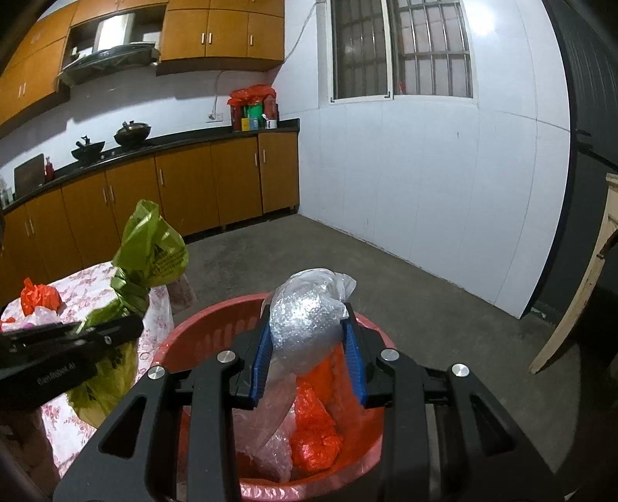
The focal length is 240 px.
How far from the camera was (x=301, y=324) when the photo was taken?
0.098m

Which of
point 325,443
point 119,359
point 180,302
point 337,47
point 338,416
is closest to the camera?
point 119,359

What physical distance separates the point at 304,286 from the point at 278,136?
1926 millimetres

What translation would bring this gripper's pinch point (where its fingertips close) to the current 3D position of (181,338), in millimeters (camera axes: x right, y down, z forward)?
(-159, 72, 122)

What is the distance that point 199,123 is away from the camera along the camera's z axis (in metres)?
1.802

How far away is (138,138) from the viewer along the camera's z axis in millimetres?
1288

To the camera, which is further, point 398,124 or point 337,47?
point 337,47

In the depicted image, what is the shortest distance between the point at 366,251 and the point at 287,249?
1.717 feet

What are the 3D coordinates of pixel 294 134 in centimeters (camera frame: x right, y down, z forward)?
(-12.4, -98.3, 184.8)

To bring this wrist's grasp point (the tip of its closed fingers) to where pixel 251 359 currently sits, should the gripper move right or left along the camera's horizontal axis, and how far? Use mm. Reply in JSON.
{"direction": "left", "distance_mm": 21}

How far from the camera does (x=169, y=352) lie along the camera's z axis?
225mm

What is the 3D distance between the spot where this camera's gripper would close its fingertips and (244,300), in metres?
0.224

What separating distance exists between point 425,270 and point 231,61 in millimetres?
2238

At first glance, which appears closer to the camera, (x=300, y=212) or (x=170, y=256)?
(x=170, y=256)

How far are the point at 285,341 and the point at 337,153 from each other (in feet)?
5.499

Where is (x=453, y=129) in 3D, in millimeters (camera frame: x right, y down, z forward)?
(704, -590, 893)

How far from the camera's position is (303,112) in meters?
1.728

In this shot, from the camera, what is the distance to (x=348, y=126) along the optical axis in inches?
56.26

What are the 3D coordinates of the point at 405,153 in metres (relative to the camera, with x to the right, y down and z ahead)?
(0.538, -0.540, 1.173)

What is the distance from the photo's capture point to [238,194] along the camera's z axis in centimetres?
177.5

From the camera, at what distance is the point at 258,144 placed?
1.703 metres

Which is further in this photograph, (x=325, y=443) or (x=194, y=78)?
(x=194, y=78)

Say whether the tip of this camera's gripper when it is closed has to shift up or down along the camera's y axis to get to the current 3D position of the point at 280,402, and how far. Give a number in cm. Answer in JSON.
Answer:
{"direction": "down", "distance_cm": 5.0}

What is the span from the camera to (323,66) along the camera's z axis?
4.735ft

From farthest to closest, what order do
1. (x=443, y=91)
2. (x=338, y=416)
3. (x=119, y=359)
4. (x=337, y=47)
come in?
(x=337, y=47)
(x=443, y=91)
(x=338, y=416)
(x=119, y=359)

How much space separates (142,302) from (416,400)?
0.605 ft

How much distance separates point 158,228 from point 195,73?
7.741 feet
